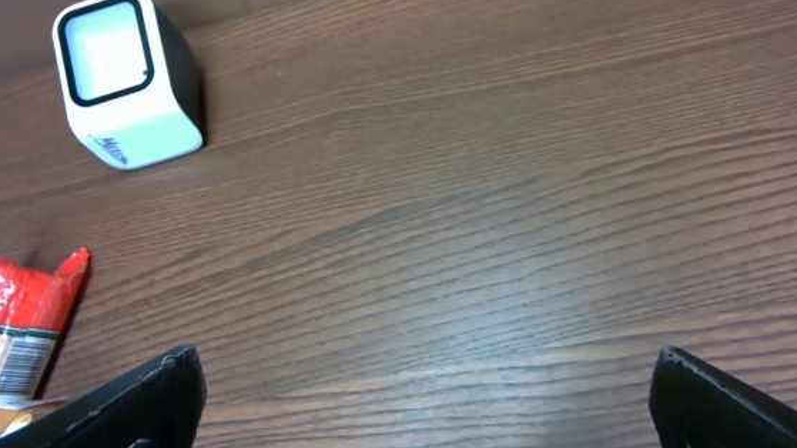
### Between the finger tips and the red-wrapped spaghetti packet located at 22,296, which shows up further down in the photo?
the finger tips

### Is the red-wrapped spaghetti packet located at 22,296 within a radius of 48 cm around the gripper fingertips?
yes

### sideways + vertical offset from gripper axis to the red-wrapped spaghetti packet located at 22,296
left 29.5 cm, down 13.0 cm

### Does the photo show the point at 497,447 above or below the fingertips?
below

